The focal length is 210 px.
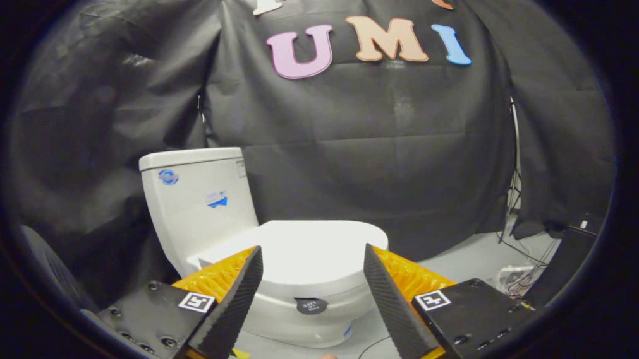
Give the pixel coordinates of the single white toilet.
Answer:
(287, 313)

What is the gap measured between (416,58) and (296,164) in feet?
2.378

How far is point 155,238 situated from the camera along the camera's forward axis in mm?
509

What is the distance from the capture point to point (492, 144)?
687 millimetres

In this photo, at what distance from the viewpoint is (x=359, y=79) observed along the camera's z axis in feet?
2.315

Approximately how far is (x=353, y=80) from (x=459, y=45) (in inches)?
24.55

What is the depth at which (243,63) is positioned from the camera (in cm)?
75.5

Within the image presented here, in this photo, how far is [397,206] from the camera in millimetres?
779

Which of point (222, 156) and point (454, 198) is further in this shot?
point (454, 198)

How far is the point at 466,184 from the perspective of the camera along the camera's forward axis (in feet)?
2.407

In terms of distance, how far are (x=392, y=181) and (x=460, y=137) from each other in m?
0.369

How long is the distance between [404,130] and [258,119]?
1.936ft

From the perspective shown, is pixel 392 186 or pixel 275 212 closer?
pixel 392 186

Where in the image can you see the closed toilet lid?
(306, 250)

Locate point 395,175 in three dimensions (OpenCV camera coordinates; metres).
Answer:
(0.290, -0.017, 0.755)

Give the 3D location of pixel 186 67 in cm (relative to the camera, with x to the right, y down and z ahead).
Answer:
(-57.2, -54.2, 61.7)

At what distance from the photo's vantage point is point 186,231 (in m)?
0.435

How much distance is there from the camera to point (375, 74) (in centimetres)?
69.2

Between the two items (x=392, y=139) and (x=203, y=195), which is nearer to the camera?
(x=203, y=195)
